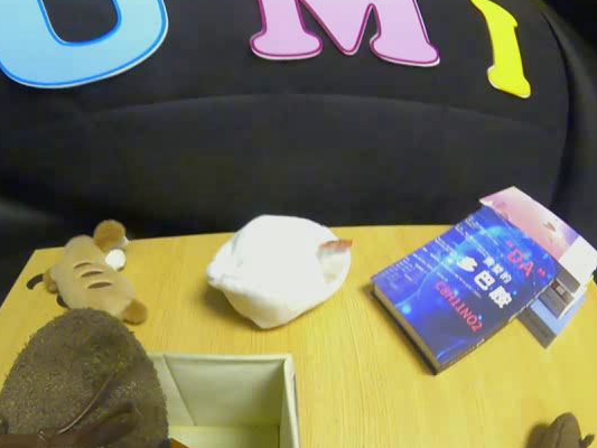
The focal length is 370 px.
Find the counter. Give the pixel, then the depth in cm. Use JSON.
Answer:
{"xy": [402, 417], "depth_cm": 35.0}

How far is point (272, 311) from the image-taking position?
0.42 meters

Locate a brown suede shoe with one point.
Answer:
[72, 411]

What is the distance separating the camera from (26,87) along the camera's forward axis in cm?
43.9

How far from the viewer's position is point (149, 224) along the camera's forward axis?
64.9cm

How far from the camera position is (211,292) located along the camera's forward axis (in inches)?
19.52

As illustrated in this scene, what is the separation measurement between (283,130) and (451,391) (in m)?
0.50

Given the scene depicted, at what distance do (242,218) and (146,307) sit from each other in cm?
28.3

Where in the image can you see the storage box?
[288,428]

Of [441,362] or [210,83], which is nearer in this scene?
[441,362]

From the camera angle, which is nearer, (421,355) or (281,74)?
(421,355)

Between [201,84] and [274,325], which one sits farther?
[201,84]

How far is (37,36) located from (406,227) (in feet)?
2.32

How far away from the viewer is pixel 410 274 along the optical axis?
48.8 centimetres

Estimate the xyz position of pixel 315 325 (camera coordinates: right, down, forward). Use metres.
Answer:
(0.026, 0.144, 0.458)

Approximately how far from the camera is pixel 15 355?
0.35 metres

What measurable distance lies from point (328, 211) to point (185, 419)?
1.667ft

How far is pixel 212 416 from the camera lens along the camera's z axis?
0.29 m

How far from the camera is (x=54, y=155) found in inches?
20.61

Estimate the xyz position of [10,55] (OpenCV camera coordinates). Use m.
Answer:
(-0.392, -0.345, 0.394)
